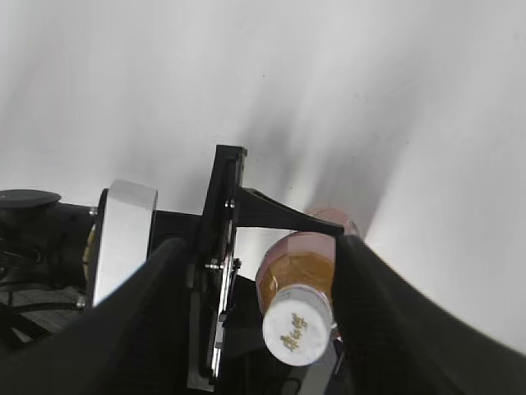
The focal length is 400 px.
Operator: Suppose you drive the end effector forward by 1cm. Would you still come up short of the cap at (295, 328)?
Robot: yes
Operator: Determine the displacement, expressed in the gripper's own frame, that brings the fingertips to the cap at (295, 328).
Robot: Shift 0.015m right, 0.057m down and 0.033m forward.
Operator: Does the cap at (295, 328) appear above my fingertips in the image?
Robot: No.
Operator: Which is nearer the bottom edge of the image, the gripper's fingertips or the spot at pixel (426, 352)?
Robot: The spot at pixel (426, 352) is nearer the bottom of the image than the gripper's fingertips.
